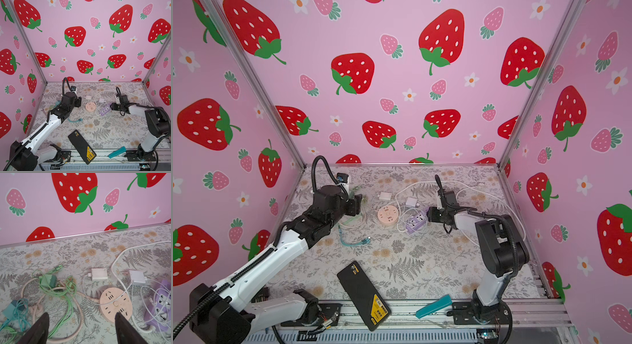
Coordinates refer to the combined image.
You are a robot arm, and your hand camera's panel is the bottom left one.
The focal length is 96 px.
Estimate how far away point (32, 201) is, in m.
0.389
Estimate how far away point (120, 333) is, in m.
0.078
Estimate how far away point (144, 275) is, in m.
0.384
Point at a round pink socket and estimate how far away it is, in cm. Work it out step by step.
Pixel: (115, 303)
Opposite edges: (99, 308), (130, 300)
Size in the image = √((130 - 99)² + (308 - 300)²) = 32 px
Actual size ≈ 10.4 cm
Distance = focal length × actual size / size in the image = 96 × 10.4 / 32 = 31.2 cm
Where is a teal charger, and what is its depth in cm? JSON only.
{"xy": [13, 308], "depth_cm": 30.4}
